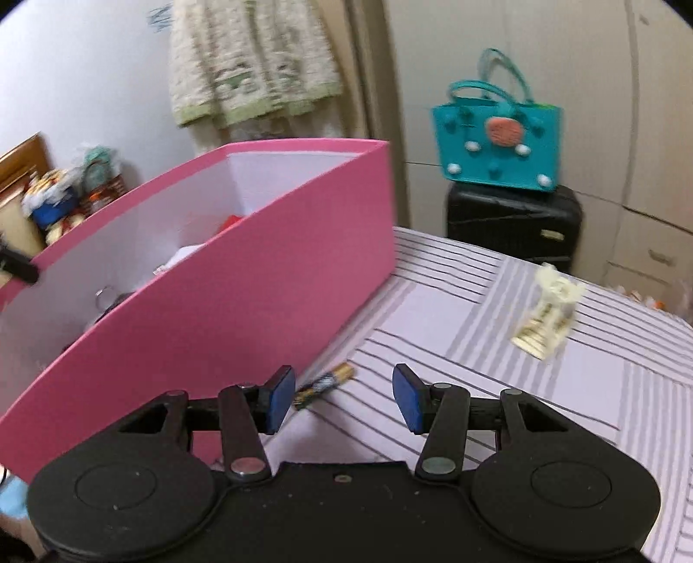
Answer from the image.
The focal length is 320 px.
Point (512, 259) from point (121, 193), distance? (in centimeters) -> 142.7 cm
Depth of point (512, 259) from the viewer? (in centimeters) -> 26.9 cm
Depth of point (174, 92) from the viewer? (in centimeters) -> 71.7 cm
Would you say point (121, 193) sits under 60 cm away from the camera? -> no
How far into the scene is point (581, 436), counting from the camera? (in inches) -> 2.2 in
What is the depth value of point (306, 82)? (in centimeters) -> 91.8 cm
